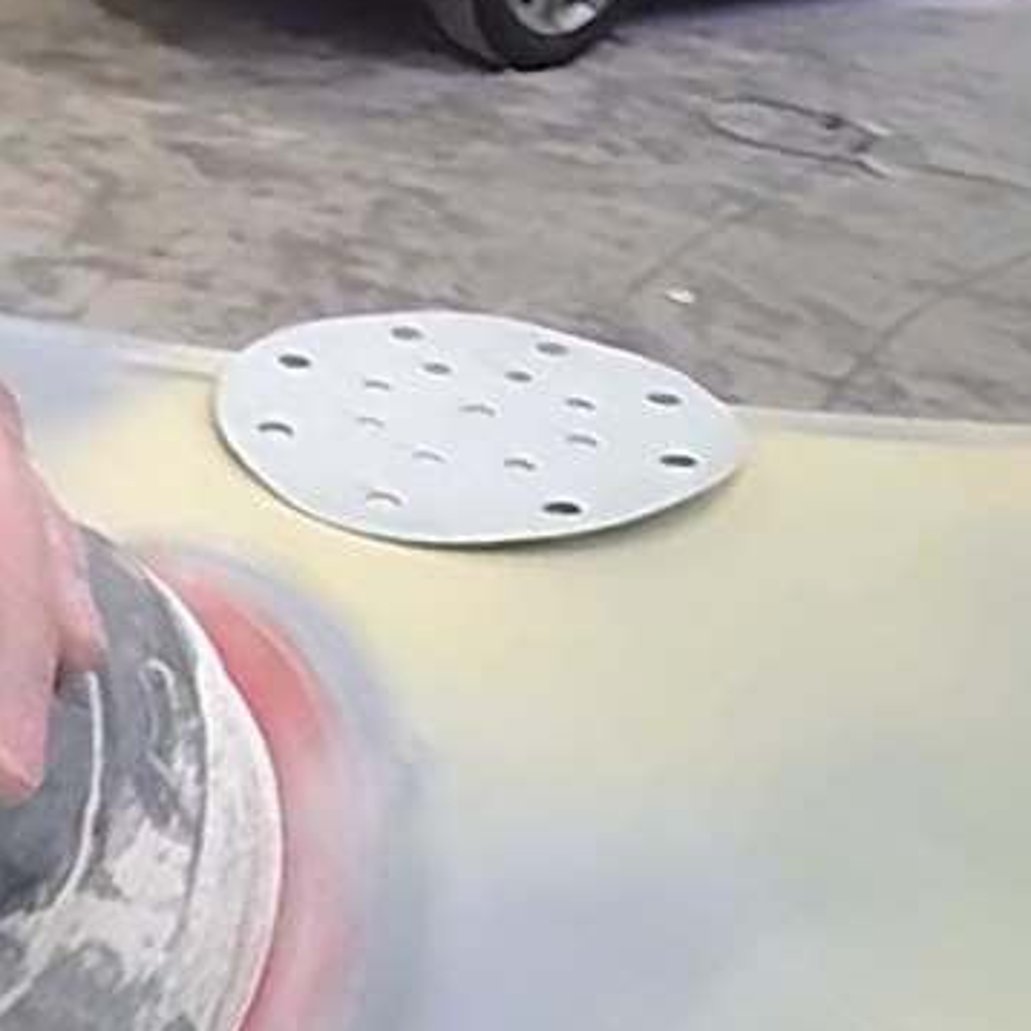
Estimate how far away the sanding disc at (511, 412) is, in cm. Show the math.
Endpoints: (215, 426), (742, 426)
Physical size ≈ 15.2 cm
Size in pixels = 742 - 215 = 527 px
Focal length ≈ 1600 px
Distance = focal length * physical size / size in pixels = 1600 * 15.2 / 527 = 46.1 cm
